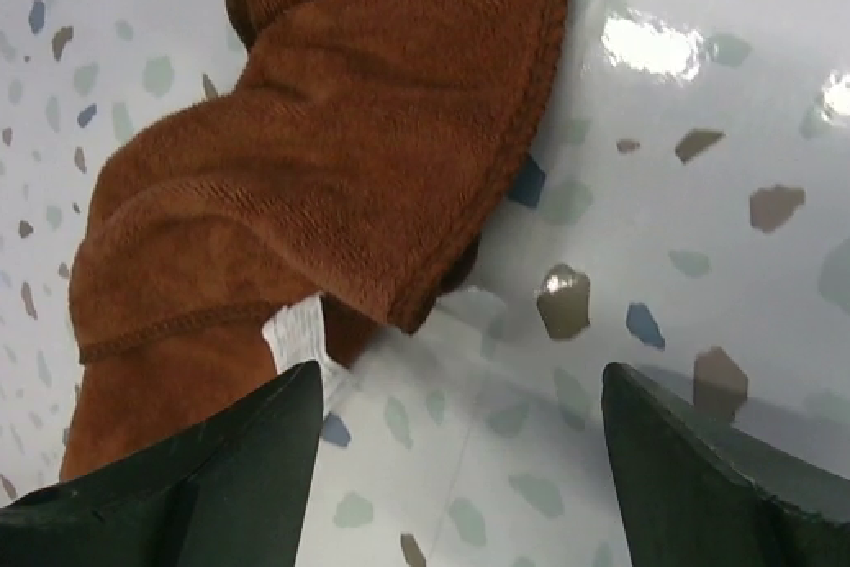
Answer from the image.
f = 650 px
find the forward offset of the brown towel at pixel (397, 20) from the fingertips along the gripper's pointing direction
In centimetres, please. 6.8 centimetres
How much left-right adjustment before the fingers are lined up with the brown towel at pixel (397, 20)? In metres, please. 0.015 metres to the left
